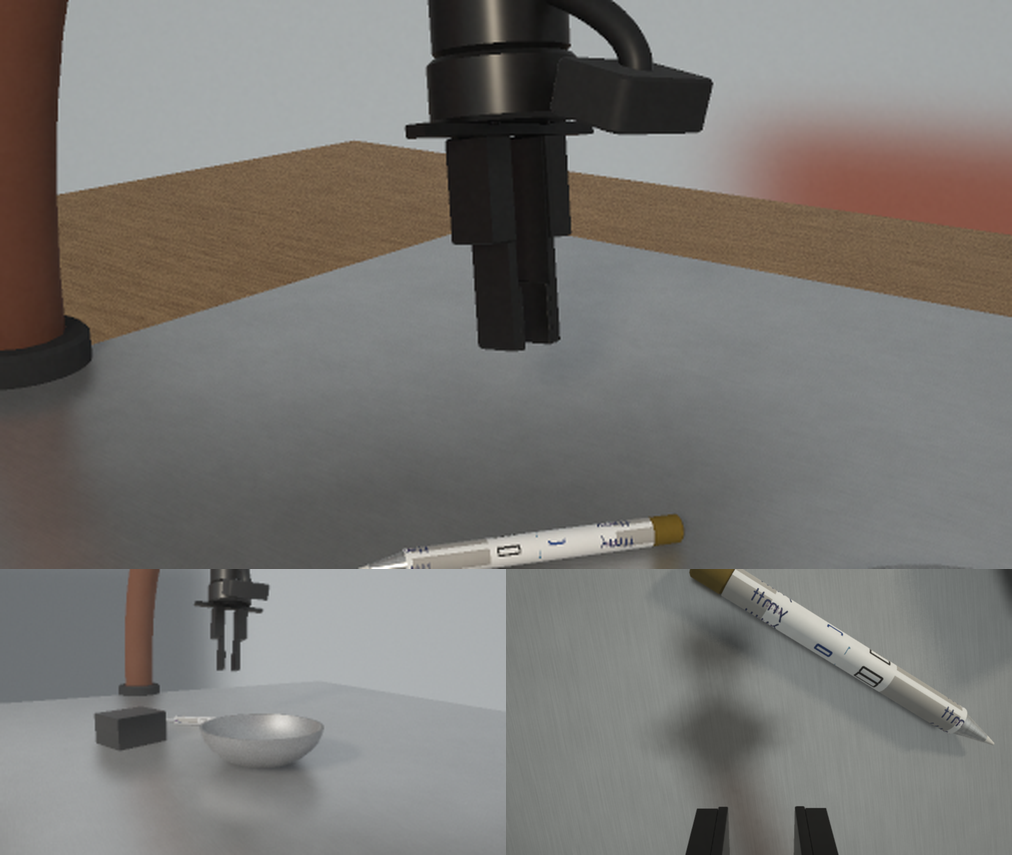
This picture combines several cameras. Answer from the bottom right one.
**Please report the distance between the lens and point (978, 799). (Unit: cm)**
20.1 centimetres from the camera.

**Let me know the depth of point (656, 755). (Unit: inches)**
Looks like 7.3 inches.

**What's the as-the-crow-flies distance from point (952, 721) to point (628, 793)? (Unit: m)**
I'd say 0.137 metres.

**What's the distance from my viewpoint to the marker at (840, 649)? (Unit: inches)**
That's 6.8 inches.

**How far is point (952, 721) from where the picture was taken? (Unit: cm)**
Its depth is about 18.1 centimetres.

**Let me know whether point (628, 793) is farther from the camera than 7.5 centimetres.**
yes

